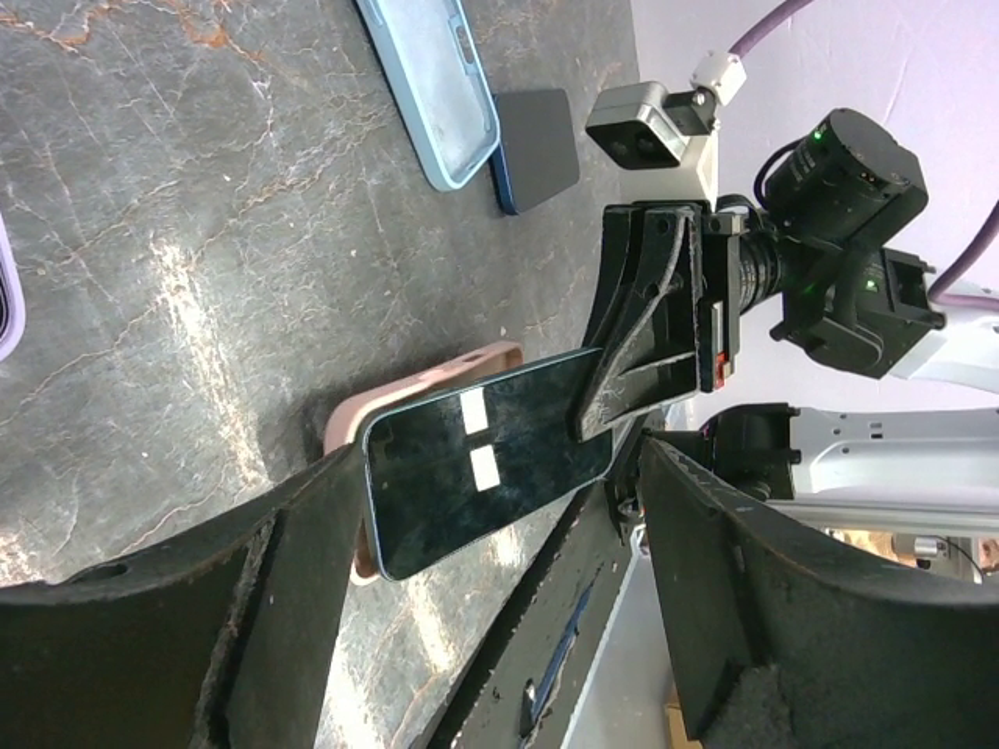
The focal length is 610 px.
[request] How far is the fingertip position from the soft pink silicone phone case at (497,358)?
[reply] From the fingertips, the distance to the soft pink silicone phone case at (497,358) comes to 16.7 centimetres.
[request] If we only count the gripper's forward direction, how far is the blue case at (422,38) from the fingertips?
[reply] The gripper's remaining advance to be level with the blue case at (422,38) is 23.4 centimetres.
[request] How much left-right adjustment before the fingers are lined up with the blue case at (422,38)?
[reply] Measured left/right from the fingertips, the blue case at (422,38) sits 4.0 centimetres left.
